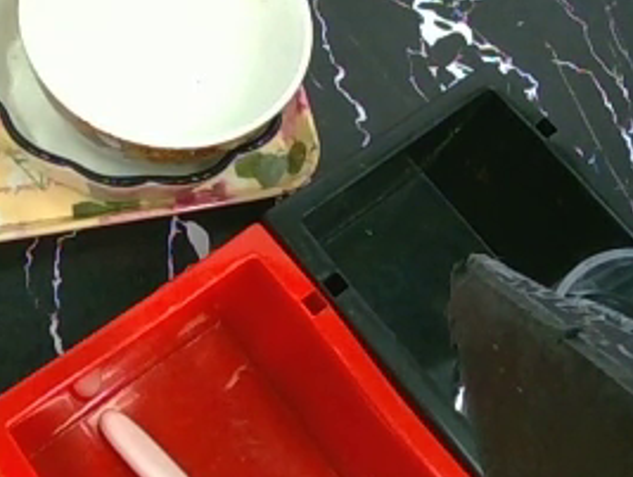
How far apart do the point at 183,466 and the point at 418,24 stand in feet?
0.818

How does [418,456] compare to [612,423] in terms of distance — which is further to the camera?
[418,456]

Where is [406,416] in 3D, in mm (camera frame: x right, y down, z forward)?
(29, 58, 318)

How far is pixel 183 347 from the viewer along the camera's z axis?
0.379m

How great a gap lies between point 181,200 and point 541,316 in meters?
0.294

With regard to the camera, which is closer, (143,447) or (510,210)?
(143,447)

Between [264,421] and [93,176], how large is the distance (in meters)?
0.119

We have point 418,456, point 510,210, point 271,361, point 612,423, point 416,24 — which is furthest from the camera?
point 416,24

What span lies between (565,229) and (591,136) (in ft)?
0.350

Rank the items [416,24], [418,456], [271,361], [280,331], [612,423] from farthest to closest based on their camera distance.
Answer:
[416,24] > [271,361] > [280,331] > [418,456] > [612,423]

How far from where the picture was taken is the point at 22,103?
13.58 inches

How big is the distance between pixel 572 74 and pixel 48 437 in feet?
1.030

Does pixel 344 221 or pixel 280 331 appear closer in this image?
pixel 280 331

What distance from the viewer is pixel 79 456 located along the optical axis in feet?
1.160

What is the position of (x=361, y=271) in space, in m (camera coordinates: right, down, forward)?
(0.018, 0.014, 0.412)

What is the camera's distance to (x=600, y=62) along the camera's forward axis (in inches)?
19.46

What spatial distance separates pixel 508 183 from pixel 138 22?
0.548ft

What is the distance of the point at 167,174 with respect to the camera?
354 mm

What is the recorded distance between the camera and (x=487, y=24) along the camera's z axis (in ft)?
1.594

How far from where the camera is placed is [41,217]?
0.383m

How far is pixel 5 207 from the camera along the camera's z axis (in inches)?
14.99

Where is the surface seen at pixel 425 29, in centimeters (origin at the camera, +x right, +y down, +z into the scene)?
(5.5, -10.6, 47.5)

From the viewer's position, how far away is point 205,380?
1.238 ft
